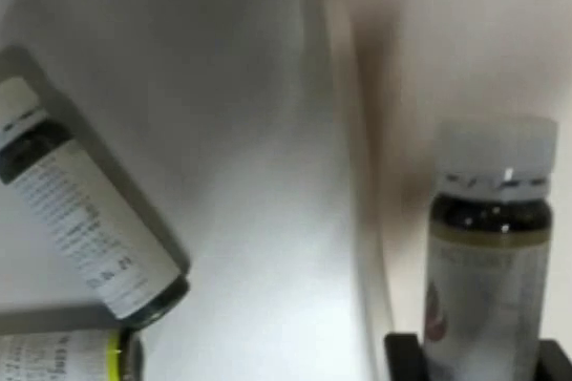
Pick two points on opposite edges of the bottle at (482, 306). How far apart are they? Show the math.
Actual size ~ 2.4 cm
Opposite edges: (425, 303), (541, 311)
Apparent size = sqrt((541 - 425)**2 + (311 - 303)**2) = 116 px
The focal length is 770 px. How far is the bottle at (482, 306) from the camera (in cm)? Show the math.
Depth = focal length * actual size / apparent size = 770 * 2.4 / 116 = 15.9 cm
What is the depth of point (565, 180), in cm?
25.0
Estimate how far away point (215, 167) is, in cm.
23.9
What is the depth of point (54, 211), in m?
0.217
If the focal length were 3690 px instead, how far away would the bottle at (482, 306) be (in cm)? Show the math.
Depth = focal length * actual size / apparent size = 3690 * 2.4 / 116 = 76.3 cm
